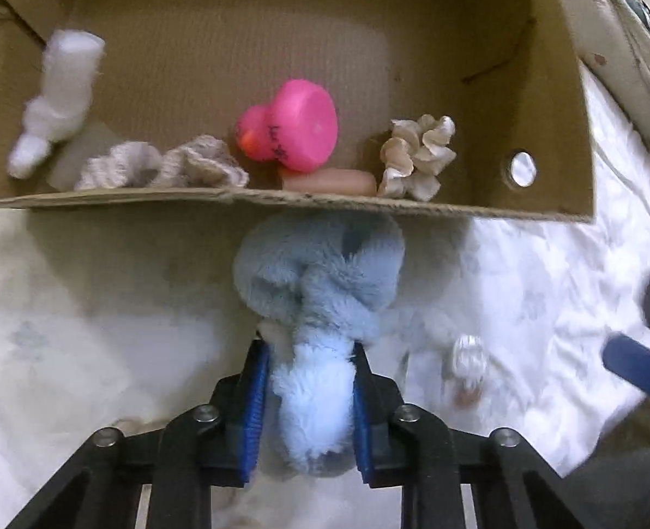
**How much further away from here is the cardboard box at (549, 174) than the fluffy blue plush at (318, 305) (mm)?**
The range offset of the cardboard box at (549, 174) beyond the fluffy blue plush at (318, 305) is 34 mm.

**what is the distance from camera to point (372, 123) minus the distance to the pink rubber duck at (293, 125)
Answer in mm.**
Point (372, 123) sits deeper in the scene than the pink rubber duck at (293, 125), by 56 mm.

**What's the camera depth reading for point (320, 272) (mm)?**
The distance from the camera to point (320, 272) comes out to 104 mm.

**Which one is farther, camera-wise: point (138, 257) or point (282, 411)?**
Ranking point (138, 257) and point (282, 411) by depth, the farther comes out as point (138, 257).

